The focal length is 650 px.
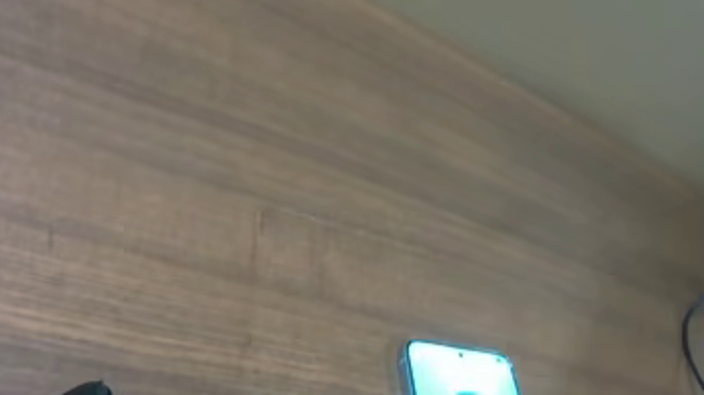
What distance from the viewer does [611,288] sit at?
47.7cm

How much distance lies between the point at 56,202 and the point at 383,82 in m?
0.27

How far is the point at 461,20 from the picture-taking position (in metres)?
0.59

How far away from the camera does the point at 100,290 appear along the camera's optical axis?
0.27 metres

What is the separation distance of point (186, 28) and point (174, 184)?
0.13 m

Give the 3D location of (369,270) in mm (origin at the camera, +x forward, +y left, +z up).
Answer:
(352, -11, -39)

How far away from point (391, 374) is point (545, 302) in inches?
6.05

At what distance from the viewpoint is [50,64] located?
1.085ft

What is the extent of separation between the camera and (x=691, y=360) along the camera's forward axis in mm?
467

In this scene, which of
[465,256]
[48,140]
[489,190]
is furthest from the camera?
[489,190]

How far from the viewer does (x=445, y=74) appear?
1.843 feet

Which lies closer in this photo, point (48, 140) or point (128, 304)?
point (128, 304)

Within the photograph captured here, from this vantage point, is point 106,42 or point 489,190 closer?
point 106,42

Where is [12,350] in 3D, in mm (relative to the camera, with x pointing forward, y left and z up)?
(236, 113, -52)

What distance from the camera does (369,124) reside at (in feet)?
1.47

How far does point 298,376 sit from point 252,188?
0.348 feet

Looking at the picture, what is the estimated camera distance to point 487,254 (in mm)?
421

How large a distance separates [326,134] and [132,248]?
0.520 feet

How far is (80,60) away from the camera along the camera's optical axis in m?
0.34

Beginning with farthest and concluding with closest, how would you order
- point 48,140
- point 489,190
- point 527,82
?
point 527,82 > point 489,190 > point 48,140

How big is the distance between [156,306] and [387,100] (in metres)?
0.26

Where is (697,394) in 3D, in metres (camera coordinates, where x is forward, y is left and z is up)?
(0.446, -0.254, -0.146)

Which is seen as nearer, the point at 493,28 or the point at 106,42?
the point at 106,42
